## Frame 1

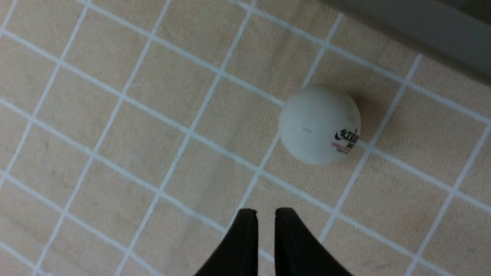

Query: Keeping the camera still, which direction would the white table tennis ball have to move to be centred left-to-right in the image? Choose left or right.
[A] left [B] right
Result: [A]
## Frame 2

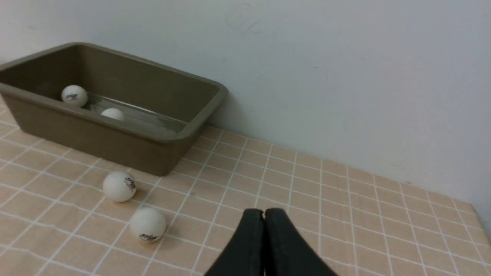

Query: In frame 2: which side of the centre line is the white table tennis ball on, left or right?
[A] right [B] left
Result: [B]
